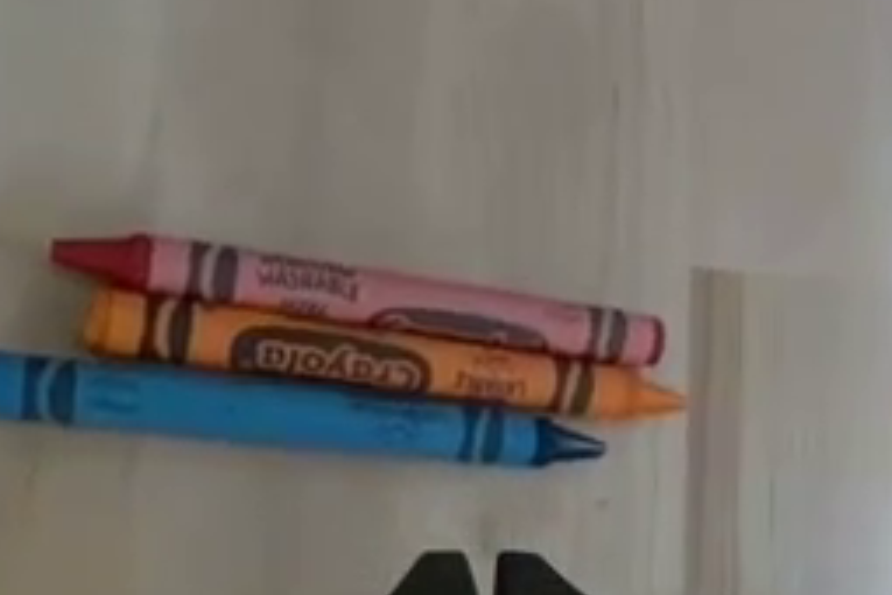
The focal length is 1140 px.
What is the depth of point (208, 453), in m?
0.157
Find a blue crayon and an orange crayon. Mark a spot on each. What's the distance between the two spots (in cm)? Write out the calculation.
Blue crayon: at (22, 386), depth ≈ 14.3 cm
Orange crayon: at (145, 327), depth ≈ 15.0 cm
Gap across the image ≈ 1.6 cm
Depth gap = 15.0 − 14.3 = 0.7 cm
Straight-line distance = √(gap across the image² + depth gap²) = √(1.6² + 0.7²) = 1.7 cm
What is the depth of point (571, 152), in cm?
18.2
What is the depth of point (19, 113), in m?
0.153
